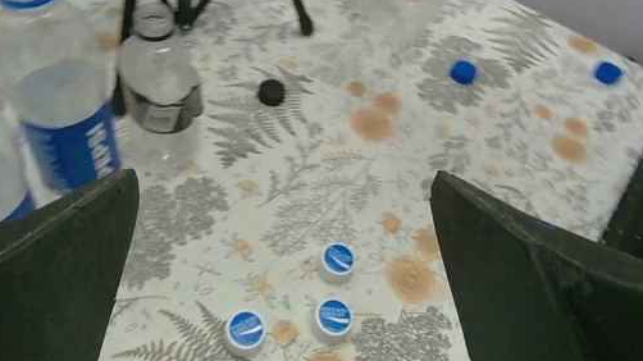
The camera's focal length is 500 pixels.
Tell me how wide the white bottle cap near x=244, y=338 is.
About 2.9 cm across.
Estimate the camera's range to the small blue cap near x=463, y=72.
59.3 cm, roughly.
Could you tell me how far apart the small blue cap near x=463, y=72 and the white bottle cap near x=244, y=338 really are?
Close to 39.8 cm.
